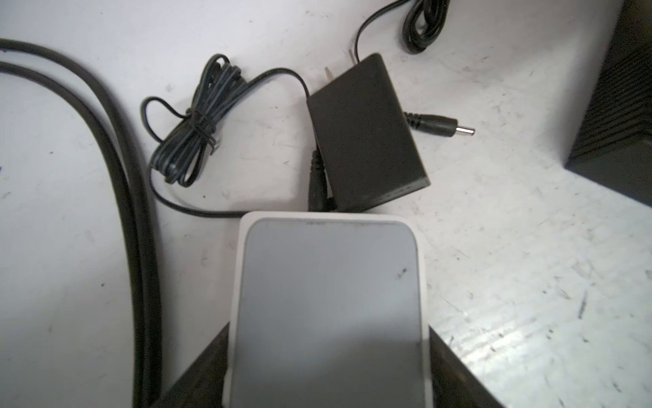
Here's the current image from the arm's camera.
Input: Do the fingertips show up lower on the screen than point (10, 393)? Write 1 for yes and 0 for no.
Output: 0.
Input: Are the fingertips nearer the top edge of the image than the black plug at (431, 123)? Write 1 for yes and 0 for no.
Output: 0.
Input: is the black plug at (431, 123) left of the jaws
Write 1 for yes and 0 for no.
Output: 0
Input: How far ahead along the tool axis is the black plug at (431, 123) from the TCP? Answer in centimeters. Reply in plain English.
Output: The remaining forward travel before the fingers are even with the black plug at (431, 123) is 4.9 cm.
